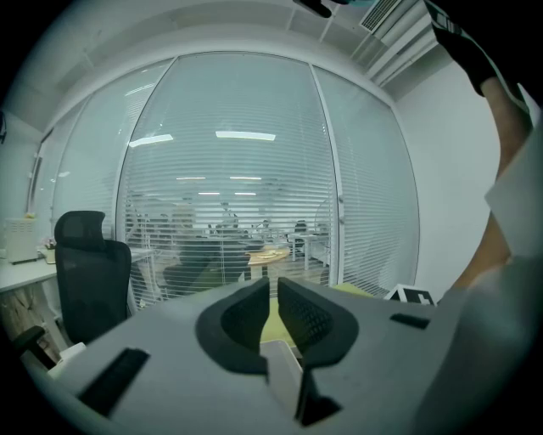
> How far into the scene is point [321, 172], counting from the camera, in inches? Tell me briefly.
Along the camera's viewing axis, point [321, 172] is 22.7 inches out.
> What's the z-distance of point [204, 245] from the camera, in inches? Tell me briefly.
Point [204, 245] is at a depth of 18.3 inches.
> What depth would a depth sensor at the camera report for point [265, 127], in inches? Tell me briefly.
Point [265, 127] sits 20.8 inches from the camera.
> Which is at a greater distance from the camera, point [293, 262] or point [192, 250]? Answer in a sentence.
Between point [293, 262] and point [192, 250], the greater distance from the camera belongs to point [293, 262].
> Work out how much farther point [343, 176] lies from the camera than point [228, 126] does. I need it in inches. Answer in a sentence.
Along the depth axis, point [343, 176] lies beyond point [228, 126] by 4.2 inches.
